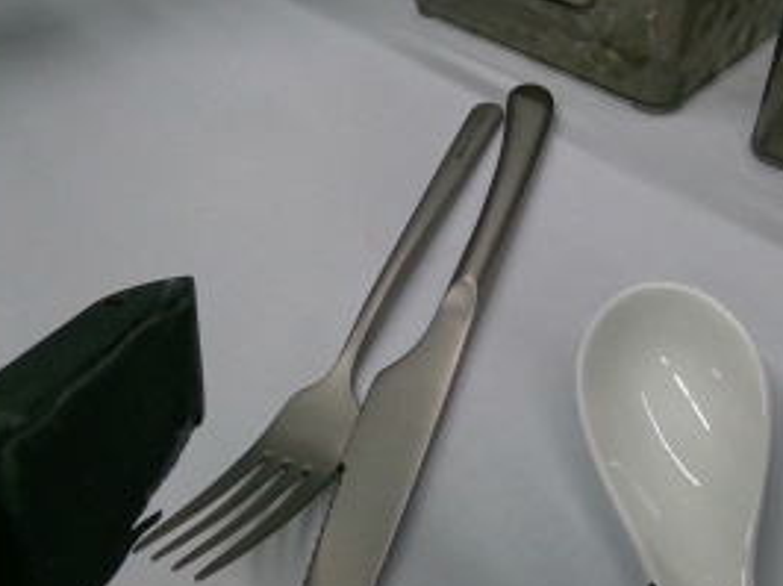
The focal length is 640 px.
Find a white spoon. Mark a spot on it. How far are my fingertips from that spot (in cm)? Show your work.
Where the fingertips would meet: at (491, 287), depth ≈ 11.2 cm
White spoon: at (675, 428), depth ≈ 14.3 cm
Ahead = object depth - fingertip depth = 14.3 - 11.2 = 3.1 cm
Right of the fingertips ≈ 4.4 cm
Down from the fingertips ≈ 3.3 cm
Straight-line distance = sqrt(ahead^2 + right^2 + down^2) = sqrt(3.1^2 + 4.4^2 + 3.3^2) = 6.3 cm
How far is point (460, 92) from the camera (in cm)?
26.4
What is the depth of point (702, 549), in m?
0.13
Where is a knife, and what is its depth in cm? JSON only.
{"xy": [437, 369], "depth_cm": 17.1}
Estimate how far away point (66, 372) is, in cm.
6.5
